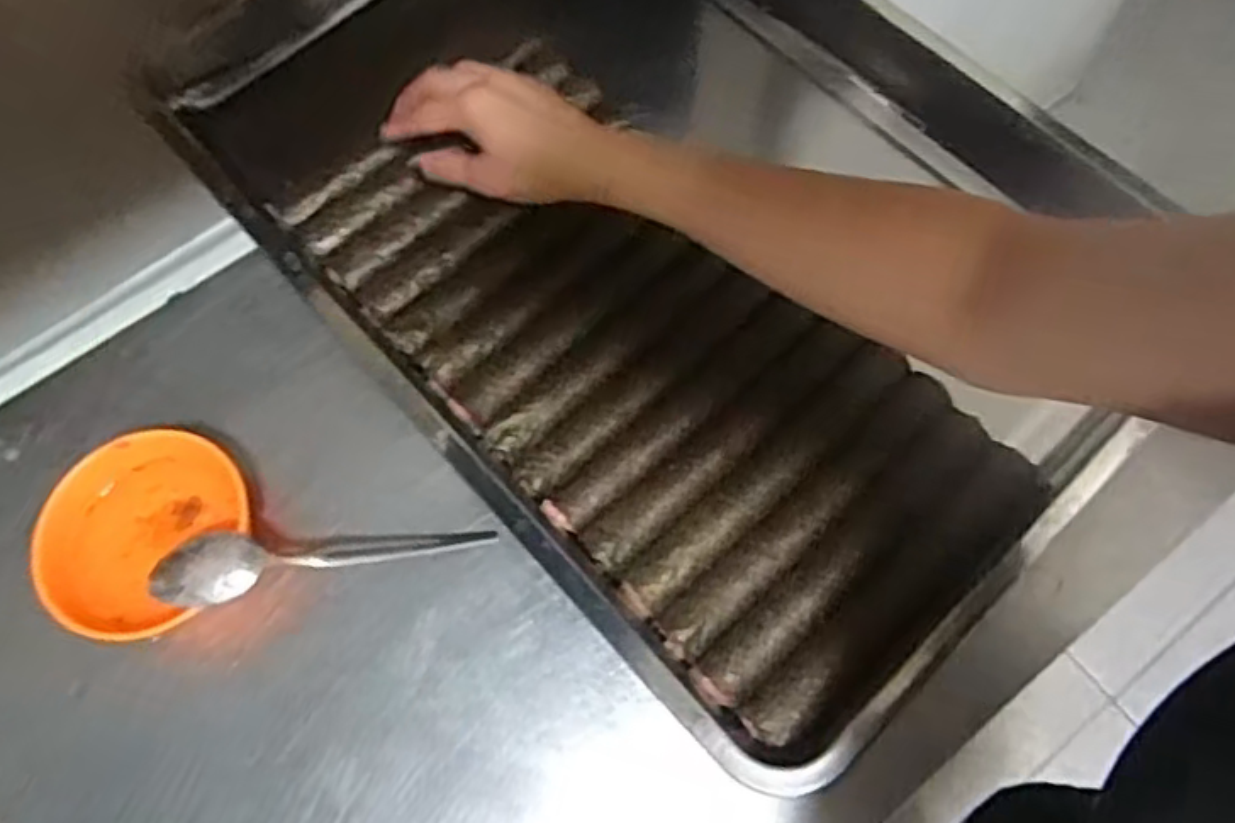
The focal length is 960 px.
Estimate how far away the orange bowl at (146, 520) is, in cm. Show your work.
Opposite edges: (32, 529), (252, 529)
Real span across the view ≈ 11.8 cm
Span in the image = 252 - 32 = 220 px
Distance from the camera = focal length * real span / span in the image = 960 * 11.8 / 220 = 51.5 cm
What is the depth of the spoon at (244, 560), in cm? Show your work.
Opposite edges: (167, 605), (496, 530)
Real span across the view ≈ 17.8 cm
Span in the image = sqrt((496 - 167)^2 + (605 - 530)^2) = 337 px
Distance from the camera = focal length * real span / span in the image = 960 * 17.8 / 337 = 50.7 cm
